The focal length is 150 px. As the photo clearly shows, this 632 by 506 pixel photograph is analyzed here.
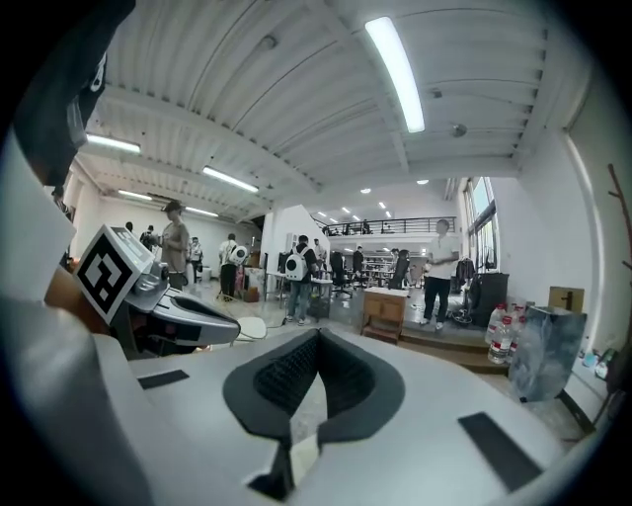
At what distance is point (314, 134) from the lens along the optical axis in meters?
1.773

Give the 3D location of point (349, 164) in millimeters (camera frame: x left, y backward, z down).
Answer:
(-502, -2385, -1593)

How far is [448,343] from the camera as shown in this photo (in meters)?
1.423

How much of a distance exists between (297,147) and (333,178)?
103.4cm

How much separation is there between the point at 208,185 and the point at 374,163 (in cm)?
359.7

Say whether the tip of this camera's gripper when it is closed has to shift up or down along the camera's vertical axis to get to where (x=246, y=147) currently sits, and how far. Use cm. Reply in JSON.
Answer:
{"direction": "up", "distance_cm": 165.6}

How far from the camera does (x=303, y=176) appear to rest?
2813mm

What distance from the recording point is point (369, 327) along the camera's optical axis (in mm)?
2311

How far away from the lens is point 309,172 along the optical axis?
8.911ft

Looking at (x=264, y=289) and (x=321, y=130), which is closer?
(x=321, y=130)

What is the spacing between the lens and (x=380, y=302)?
6.770 feet

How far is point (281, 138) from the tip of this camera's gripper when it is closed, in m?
2.550

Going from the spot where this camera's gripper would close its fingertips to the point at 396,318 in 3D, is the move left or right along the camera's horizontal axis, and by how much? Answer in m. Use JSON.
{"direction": "right", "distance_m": 1.087}

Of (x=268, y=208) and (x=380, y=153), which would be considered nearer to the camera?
(x=380, y=153)

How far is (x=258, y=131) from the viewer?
66.24 inches

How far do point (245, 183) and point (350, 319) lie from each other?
3398 mm

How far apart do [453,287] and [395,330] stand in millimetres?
5490

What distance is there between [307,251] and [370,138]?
202.1 cm

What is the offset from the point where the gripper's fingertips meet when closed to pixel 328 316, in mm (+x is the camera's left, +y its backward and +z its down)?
(-166, -2862, 1246)

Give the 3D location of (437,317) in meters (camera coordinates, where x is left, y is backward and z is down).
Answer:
(-1.878, -1.920, 1.015)

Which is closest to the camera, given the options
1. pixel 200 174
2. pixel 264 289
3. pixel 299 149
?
pixel 299 149

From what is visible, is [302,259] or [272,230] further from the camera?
[272,230]

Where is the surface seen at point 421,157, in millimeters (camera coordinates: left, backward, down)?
(-1645, -1913, -1587)

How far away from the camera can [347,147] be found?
6.499 ft

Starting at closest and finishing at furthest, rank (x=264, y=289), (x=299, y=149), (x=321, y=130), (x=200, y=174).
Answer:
(x=321, y=130)
(x=299, y=149)
(x=200, y=174)
(x=264, y=289)

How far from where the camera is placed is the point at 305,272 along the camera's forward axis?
252.4 cm

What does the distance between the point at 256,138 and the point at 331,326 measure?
3365mm
